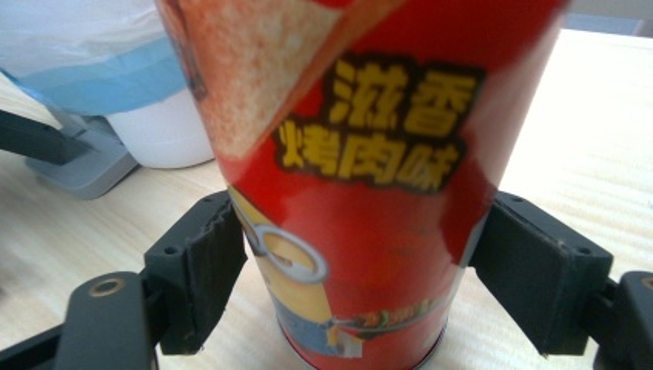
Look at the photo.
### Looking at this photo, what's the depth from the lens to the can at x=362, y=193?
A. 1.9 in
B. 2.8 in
A. 1.9 in

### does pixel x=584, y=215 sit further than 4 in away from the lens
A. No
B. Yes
B. Yes

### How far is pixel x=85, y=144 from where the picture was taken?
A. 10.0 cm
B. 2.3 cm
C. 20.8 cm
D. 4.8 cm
C. 20.8 cm

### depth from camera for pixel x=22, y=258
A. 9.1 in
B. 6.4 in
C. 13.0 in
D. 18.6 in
B. 6.4 in

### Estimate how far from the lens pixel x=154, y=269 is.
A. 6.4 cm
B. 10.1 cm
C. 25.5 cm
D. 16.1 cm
A. 6.4 cm

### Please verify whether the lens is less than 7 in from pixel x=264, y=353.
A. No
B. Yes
B. Yes

